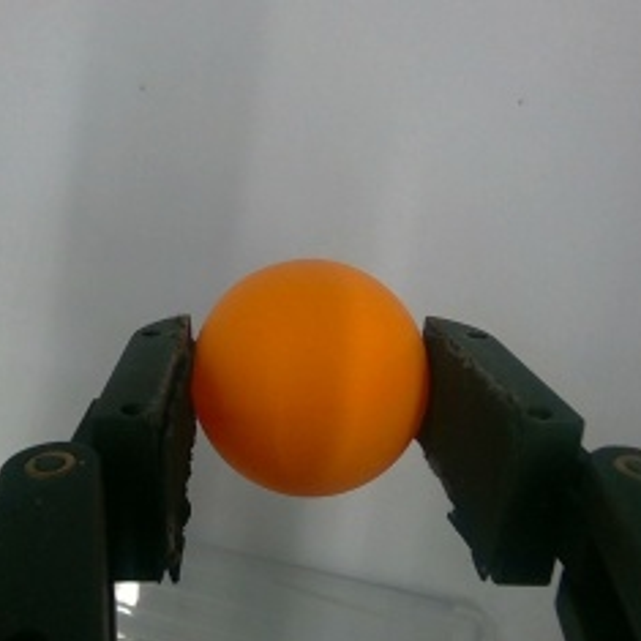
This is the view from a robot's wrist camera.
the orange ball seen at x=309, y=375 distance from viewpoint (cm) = 7.9
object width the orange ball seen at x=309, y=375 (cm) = 3.4
